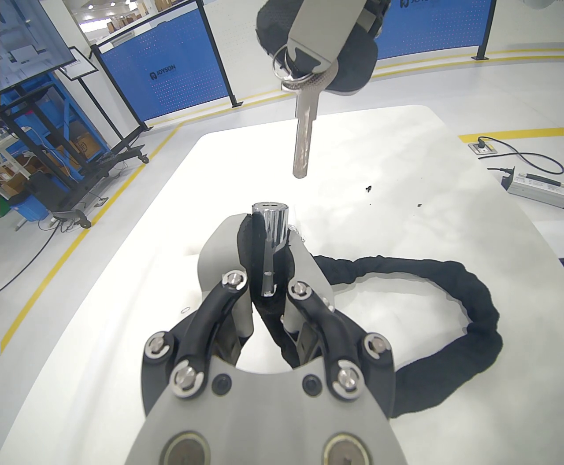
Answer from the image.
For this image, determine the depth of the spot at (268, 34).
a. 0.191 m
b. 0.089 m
b
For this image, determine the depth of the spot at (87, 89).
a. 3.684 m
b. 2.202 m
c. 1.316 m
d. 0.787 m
b
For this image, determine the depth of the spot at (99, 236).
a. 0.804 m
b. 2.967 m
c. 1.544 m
c
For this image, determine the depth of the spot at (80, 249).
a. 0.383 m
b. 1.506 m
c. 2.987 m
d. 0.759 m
b
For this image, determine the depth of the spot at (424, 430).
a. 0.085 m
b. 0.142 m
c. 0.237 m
b
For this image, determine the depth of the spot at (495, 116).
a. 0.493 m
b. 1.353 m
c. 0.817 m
b
